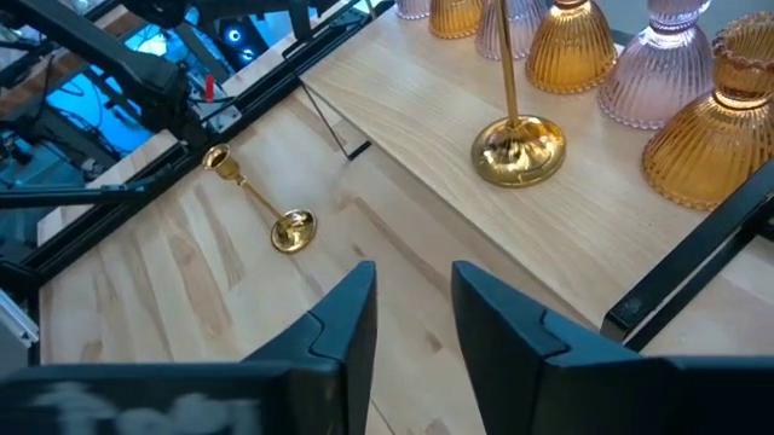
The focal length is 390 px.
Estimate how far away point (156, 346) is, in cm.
49.8
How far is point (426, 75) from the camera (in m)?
0.378
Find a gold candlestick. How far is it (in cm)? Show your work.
Position in the image: (294, 228)
Edges: (211, 148), (307, 244)
Size in the image = sqrt((307 - 211)^2 + (244 - 148)^2) = 136 px
True size: about 16.4 cm
Distance = focal length * true size / size in the image = 390 * 16.4 / 136 = 47.0 cm
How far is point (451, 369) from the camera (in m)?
0.367
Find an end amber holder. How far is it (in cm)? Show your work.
Position in the image: (571, 59)
Edges: (532, 47), (613, 47)
Size in the image = 613 - 532 = 81 px
True size: about 5.9 cm
Distance = focal length * true size / size in the image = 390 * 5.9 / 81 = 28.4 cm
